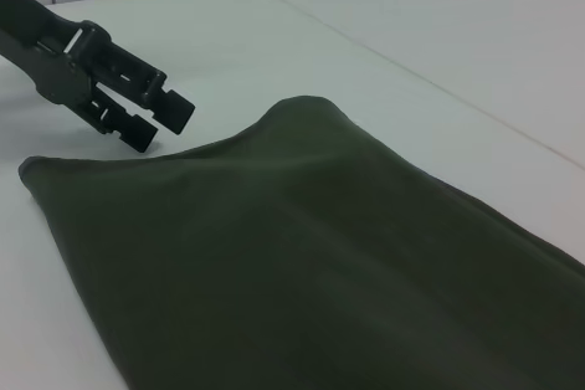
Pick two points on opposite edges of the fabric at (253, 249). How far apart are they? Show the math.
Physical size ≈ 25.5 cm
Edges: (60, 249), (558, 249)
Apparent size = 558 − 60 = 498 px
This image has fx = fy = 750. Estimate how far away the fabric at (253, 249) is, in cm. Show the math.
Distance from the camera = focal length × physical size ÷ apparent size = 750 × 25.5 ÷ 498 = 38.4 cm
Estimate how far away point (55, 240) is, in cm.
40.0
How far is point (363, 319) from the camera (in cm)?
34.5
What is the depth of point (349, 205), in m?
0.43
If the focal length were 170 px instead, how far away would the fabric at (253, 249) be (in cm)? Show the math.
Distance from the camera = focal length × physical size ÷ apparent size = 170 × 25.5 ÷ 498 = 8.7 cm
